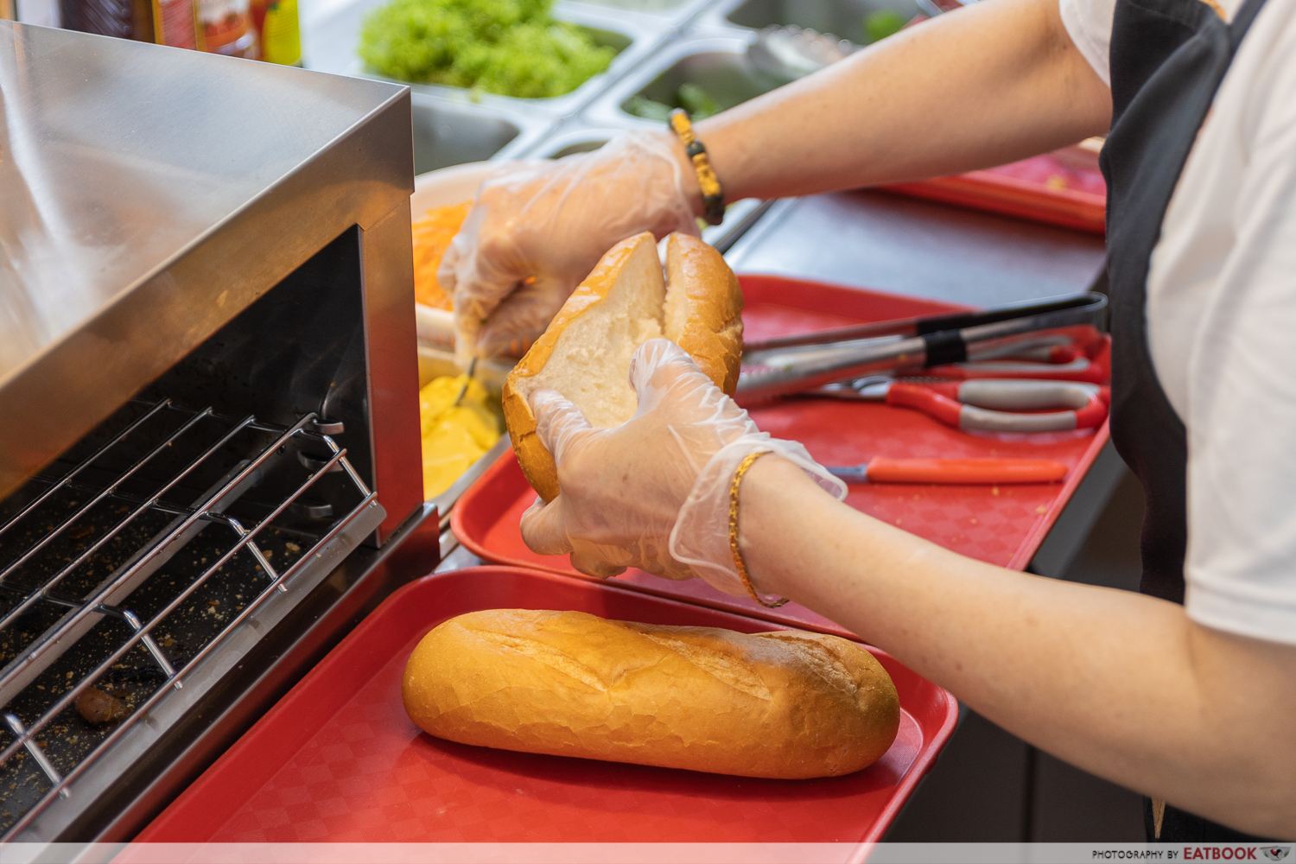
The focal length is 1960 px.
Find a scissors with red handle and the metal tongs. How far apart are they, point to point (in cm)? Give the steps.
Scissors with red handle: at (987, 402), depth ≈ 112.8 cm
Metal tongs: at (910, 345), depth ≈ 114.9 cm
Difference in the image plane ≈ 5.3 cm
Depth difference = 114.9 - 112.8 = 2.1 cm
Straight-line distance = sqrt(difference in the image plane^2 + depth difference^2) = sqrt(5.3^2 + 2.1^2) = 5.7 cm
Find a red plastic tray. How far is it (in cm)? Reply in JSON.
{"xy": [512, 794], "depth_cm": 86.0}
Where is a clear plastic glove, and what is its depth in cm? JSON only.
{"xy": [651, 474], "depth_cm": 83.0}
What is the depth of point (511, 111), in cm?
144.5
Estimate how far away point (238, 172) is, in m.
0.774
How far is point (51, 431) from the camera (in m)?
0.713
